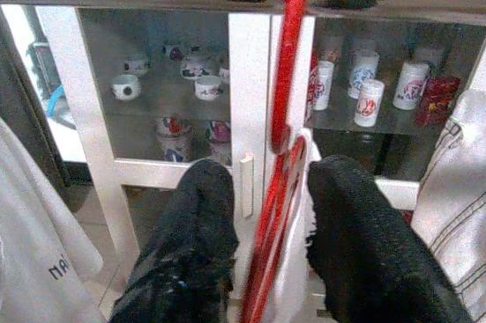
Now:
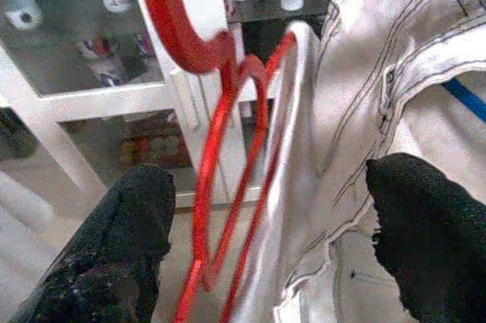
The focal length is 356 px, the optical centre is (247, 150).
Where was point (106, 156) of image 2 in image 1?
[149, 227]
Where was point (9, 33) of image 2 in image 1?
[109, 101]
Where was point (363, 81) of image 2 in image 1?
[479, 194]
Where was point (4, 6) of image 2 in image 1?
[112, 79]
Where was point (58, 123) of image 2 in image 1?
[121, 185]
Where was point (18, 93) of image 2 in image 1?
[95, 152]
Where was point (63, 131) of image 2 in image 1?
[123, 194]
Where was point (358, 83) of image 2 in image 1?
[473, 194]
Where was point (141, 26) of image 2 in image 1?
[218, 116]
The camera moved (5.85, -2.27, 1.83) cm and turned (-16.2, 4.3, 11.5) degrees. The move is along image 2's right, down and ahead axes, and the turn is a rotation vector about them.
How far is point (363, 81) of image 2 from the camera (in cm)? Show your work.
Same point in image 1: (479, 194)
Lens distortion: small
With the camera's turn undone = (479, 194) rotated by (16.2, -4.3, -11.5) degrees = (441, 50)
Shift in x = 441 - 363 = 78 px
Pixels from centre = 441 - 247 = 194 px
Depth = (focal length * move right - pixels from centre * move ahead) / shift = (356 * 5.85 - 194 * 1.83) / 78 = (2082.6 - 355.02) / 78 = 1727.58 / 78 = 22.1 cm
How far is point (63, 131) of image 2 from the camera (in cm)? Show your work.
Same point in image 1: (123, 194)
Lens distortion: small
With the camera's turn undone = (123, 194) rotated by (16.2, -4.3, -11.5) degrees = (94, 120)
Shift in x = 94 - 63 = 31 px
Pixels from centre = 94 - 247 = -153 px
Depth = (focal length * move right - pixels from centre * move ahead) / shift = (356 * 5.85 - (-153) * 1.83) / 31 = (2082.6 - (-279.99)) / 31 = 2362.59 / 31 = 76.2 cm
